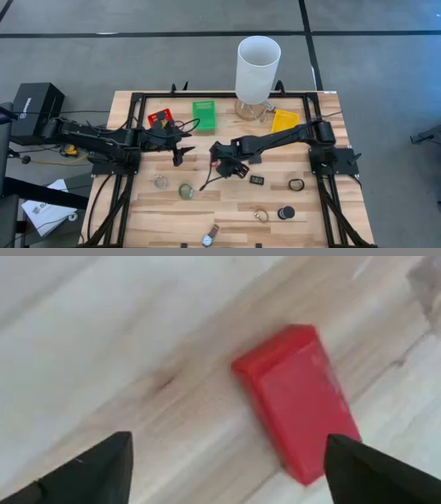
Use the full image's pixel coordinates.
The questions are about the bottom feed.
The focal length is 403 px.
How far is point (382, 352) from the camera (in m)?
0.192
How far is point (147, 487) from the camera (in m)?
0.167
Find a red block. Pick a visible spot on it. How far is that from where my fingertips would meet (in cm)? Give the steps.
Where the fingertips would meet: at (231, 449), depth ≈ 10.9 cm
Red block: at (295, 402), depth ≈ 16.3 cm
Ahead = object depth − fingertip depth = 16.3 − 10.9 = 5.4 cm
Right of the fingertips ≈ 3.1 cm
Down from the fingertips ≈ -1.0 cm
Distance = √(ahead² + right² + down²) = √(5.4² + 3.1² + (-1.0)²) = 6.3 cm
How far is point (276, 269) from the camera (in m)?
0.168
